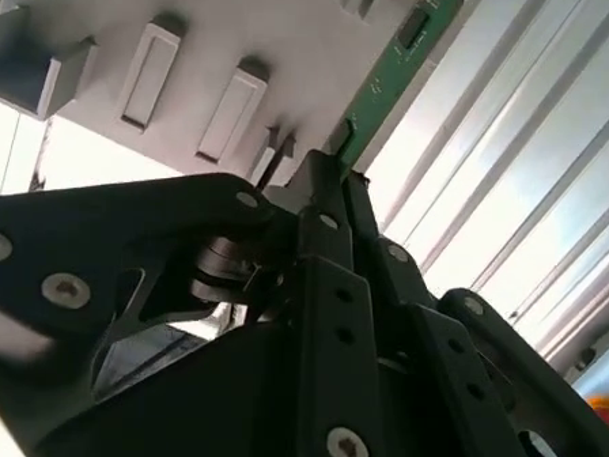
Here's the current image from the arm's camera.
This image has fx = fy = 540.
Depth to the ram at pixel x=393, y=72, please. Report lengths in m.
0.158 metres
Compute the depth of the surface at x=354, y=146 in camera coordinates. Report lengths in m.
0.164 metres
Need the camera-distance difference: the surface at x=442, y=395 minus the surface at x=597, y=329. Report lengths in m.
-0.288 metres
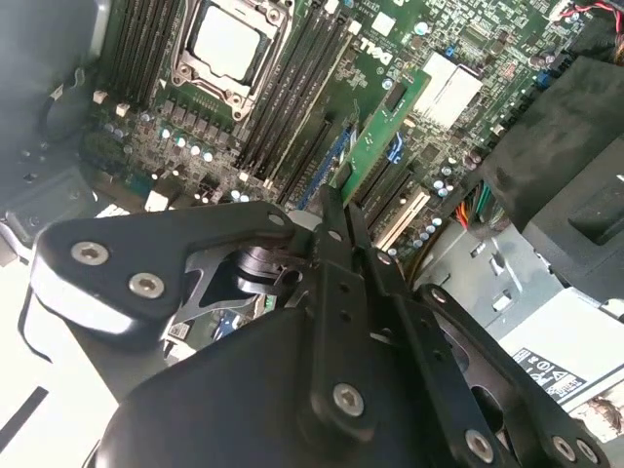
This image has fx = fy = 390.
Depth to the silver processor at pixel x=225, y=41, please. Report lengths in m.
0.290 metres
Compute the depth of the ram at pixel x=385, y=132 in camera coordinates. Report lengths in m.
0.157 metres
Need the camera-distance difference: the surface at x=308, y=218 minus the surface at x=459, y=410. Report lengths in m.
0.067 metres
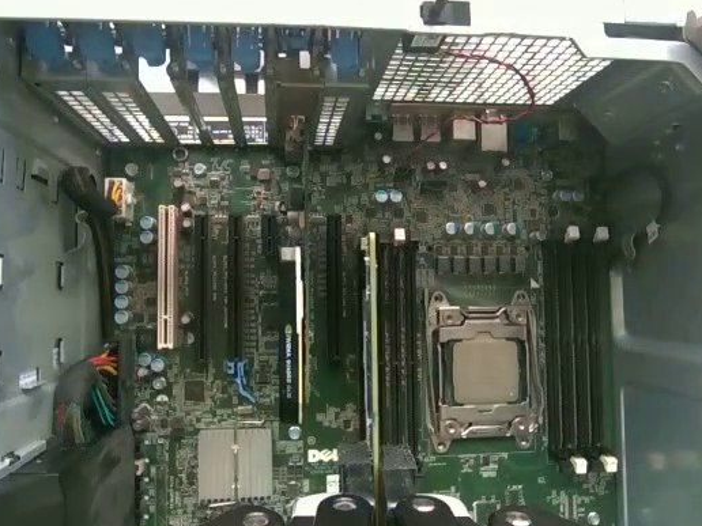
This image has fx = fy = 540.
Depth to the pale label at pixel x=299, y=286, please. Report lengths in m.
0.270 metres
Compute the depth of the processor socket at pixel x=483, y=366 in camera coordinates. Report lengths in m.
0.345 metres
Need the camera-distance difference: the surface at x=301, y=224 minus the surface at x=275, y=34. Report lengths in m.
0.048 metres
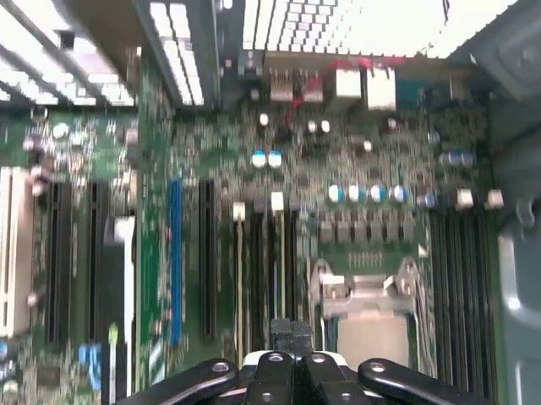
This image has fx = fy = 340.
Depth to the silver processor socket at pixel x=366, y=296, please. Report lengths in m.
0.199 metres
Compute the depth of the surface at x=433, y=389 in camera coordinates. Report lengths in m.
0.092 metres
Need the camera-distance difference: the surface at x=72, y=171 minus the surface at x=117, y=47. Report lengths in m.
0.062 metres
